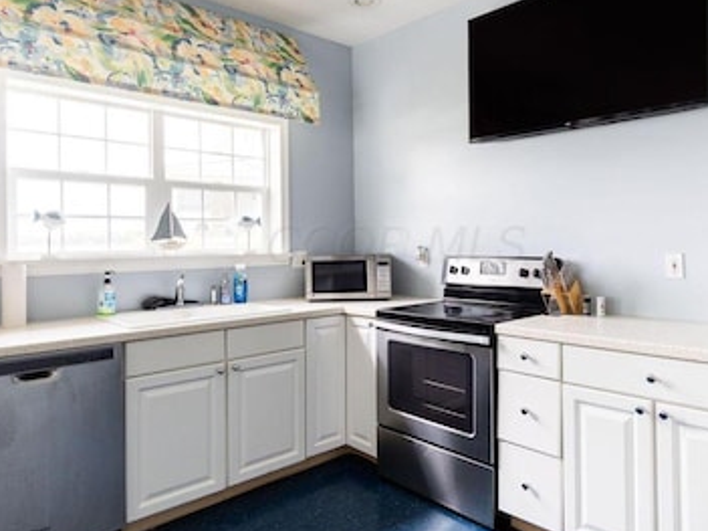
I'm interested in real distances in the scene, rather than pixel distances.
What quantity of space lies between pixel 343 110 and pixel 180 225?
59.5 inches

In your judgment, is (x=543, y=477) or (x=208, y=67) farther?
(x=208, y=67)

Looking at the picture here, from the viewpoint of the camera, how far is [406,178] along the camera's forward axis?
3.47 metres

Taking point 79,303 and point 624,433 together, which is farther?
point 79,303

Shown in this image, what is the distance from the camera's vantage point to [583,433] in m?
1.99

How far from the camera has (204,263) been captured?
10.4ft

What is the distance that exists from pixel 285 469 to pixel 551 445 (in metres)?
1.44

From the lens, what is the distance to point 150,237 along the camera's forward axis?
9.88ft

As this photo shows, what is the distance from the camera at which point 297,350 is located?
112 inches

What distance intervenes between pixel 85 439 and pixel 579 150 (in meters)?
2.50

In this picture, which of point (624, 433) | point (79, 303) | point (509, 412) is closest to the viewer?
point (624, 433)

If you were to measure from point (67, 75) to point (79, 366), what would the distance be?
1327 mm

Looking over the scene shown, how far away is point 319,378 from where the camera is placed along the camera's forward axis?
2.94 meters

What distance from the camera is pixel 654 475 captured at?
180 centimetres

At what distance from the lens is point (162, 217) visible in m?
2.89

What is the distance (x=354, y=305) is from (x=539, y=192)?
1.20 metres

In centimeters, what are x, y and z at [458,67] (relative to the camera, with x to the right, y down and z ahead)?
(63, -118, 310)

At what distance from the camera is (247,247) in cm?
343

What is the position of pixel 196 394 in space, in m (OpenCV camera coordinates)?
(-0.69, 0.57, 2.48)

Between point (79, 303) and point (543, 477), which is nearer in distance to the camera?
point (543, 477)

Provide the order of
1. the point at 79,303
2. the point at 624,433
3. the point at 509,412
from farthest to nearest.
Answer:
the point at 79,303 > the point at 509,412 > the point at 624,433

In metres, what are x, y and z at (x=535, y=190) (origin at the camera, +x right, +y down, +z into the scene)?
(0.97, -0.40, 2.75)

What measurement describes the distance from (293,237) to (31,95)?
1.58 metres
